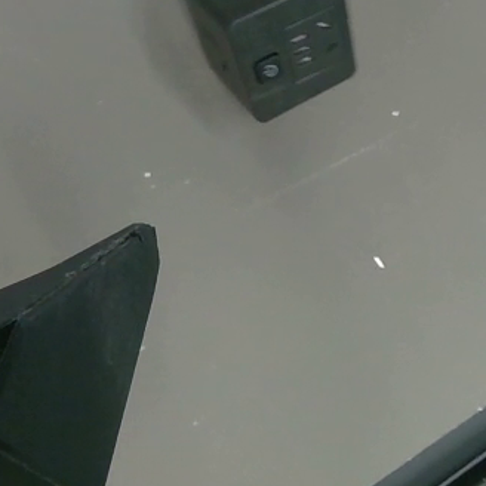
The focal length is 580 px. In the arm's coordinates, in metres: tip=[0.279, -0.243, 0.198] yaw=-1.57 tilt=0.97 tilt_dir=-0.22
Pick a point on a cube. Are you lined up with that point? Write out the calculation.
Cube: at (267, 5)
Going straight down, the gripper lands at: (230, 218)
Offset right in the image ≈ 0.003 m
Offset up in the image ≈ 0.093 m
Image right, in the arm's axes = (cos(yaw), sin(yaw)) = (cos(-1.57), sin(-1.57)) = (0.001, -1.000)
Image up, in the arm's axes = (-sin(yaw), cos(yaw)) = (1.000, 0.001)
Move = offset right × image right + offset up × image up = 0.003 × (0.001, -1.000) + 0.093 × (1.000, 0.001) = (0.093, -0.003) m
Target = tip + move = (0.279, -0.243) + (0.093, -0.003) = (0.372, -0.246) m
Distance to move = √(0.093² + (-0.003)²) = 0.093 m
Lined up (within 0.02 m)? 0.093 ≥ 0.02, so no
